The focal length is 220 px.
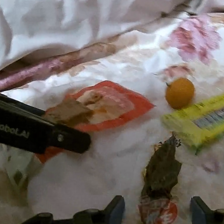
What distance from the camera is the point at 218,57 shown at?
0.291m

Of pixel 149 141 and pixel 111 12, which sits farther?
pixel 111 12

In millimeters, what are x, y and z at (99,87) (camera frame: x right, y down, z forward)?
(-15, -29, 254)

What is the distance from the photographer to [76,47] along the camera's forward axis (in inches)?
12.81

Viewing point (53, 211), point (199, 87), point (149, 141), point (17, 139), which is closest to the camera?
point (17, 139)

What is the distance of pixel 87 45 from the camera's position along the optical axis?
33.1cm

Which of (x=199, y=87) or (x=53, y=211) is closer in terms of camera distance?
(x=53, y=211)

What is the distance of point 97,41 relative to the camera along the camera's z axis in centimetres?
33.8

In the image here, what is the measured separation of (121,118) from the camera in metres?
0.214

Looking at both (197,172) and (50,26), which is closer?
(197,172)

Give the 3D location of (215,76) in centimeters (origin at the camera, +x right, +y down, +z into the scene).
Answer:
(14.0, -5.4, 27.8)

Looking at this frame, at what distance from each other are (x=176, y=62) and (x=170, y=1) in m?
0.167

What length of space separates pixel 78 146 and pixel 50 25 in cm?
21.7

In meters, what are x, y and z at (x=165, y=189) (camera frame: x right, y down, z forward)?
(0.035, 0.051, 0.136)

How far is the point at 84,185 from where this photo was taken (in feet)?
0.578

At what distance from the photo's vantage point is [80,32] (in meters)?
0.321

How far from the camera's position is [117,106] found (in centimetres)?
22.4

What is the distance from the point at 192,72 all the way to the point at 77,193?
0.733ft

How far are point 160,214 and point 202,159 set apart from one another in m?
0.074

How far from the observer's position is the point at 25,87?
0.317 metres

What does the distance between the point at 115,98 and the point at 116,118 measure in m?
0.029

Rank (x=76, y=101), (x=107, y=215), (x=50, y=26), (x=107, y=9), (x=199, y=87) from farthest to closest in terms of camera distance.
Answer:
(x=107, y=9) > (x=50, y=26) > (x=199, y=87) > (x=76, y=101) > (x=107, y=215)

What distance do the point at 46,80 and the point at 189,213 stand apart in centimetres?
28.3
